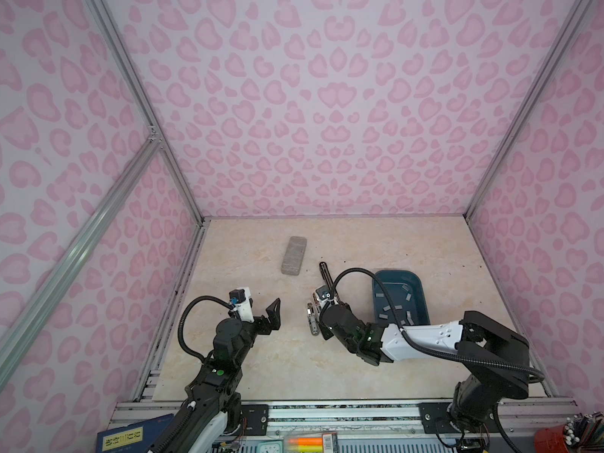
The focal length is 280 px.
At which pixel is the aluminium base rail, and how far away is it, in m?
(518, 416), 0.760 m
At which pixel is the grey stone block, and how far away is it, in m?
(293, 262), 1.046 m
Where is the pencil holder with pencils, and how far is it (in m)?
(586, 433), 0.626 m
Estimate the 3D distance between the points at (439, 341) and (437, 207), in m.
0.863
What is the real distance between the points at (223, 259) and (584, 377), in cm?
116.5
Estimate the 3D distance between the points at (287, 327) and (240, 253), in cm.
36.9
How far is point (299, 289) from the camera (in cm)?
101.0
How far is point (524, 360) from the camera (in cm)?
45.9
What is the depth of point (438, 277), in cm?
104.0
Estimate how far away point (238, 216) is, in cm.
126.5
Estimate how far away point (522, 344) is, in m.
0.477
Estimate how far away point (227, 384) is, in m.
0.602
